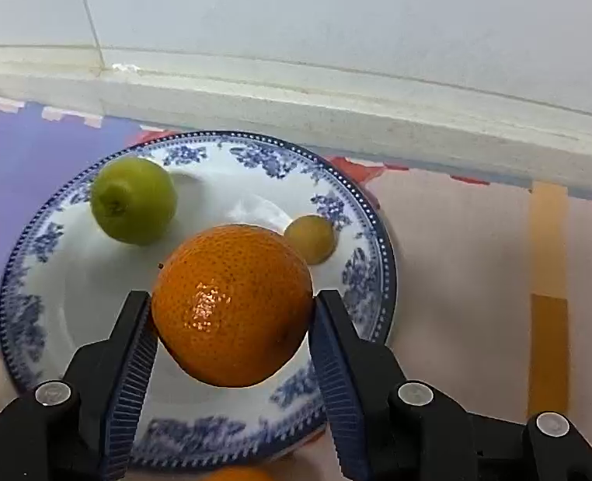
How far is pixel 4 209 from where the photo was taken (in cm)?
29.2

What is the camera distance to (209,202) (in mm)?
292

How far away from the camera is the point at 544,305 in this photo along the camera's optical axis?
9.57 inches

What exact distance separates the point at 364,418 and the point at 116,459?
0.132 ft

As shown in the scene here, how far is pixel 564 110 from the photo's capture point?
9.98 inches

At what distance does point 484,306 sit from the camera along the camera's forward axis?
0.245 m

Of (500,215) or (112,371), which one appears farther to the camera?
(500,215)

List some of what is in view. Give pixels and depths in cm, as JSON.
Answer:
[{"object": "small yellow fruit", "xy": [308, 238], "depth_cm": 25.1}, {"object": "orange", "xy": [235, 303], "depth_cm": 10.0}, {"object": "smaller green fruit", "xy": [134, 200], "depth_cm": 24.4}]

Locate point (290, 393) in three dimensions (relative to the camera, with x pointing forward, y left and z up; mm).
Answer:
(212, 1, -70)

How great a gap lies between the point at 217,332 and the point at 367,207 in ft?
0.612

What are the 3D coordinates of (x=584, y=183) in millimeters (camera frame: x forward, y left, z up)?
(269, -189, 29)

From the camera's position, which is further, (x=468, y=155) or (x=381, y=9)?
(x=468, y=155)

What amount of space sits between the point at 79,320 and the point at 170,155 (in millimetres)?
127

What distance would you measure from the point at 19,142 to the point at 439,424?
14.59 inches

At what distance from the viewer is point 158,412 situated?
0.207 metres

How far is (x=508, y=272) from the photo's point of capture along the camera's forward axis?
0.256m

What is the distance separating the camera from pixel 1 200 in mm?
297

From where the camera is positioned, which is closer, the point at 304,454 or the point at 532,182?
the point at 304,454
